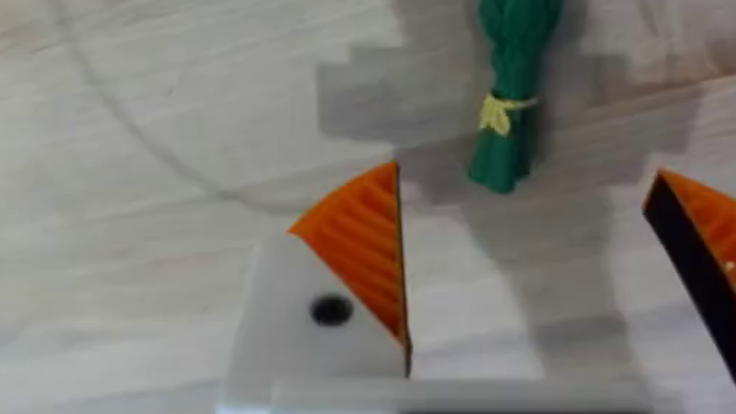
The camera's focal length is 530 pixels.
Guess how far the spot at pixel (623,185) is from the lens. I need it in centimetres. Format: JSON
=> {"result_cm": 25.9}
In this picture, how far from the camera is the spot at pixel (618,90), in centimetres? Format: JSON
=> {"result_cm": 24.0}
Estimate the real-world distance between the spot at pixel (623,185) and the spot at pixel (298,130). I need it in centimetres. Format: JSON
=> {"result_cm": 16.5}
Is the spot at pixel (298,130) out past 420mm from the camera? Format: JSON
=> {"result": false}
